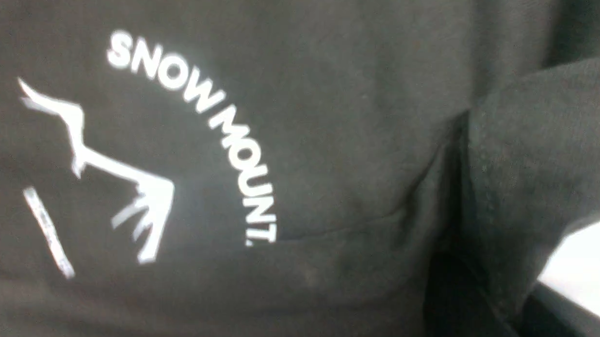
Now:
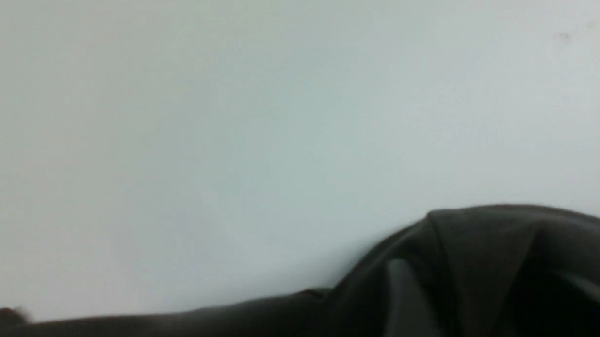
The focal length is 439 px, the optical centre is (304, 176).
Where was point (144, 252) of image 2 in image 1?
out of view
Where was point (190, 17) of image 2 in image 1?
out of view
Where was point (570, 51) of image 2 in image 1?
out of view
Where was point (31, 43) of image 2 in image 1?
out of view
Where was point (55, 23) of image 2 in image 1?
out of view
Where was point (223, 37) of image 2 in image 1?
out of view
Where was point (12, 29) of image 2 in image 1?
out of view
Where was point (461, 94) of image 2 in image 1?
out of view
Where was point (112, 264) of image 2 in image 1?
out of view
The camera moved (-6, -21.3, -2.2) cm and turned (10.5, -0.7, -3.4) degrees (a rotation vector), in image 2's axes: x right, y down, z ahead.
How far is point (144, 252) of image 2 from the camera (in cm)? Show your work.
Same point in image 1: out of view, so can't triangulate
Depth ≈ 16.8 cm
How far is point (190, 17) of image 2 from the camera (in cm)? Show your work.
Same point in image 1: out of view, so can't triangulate
Depth ≈ 16.4 cm
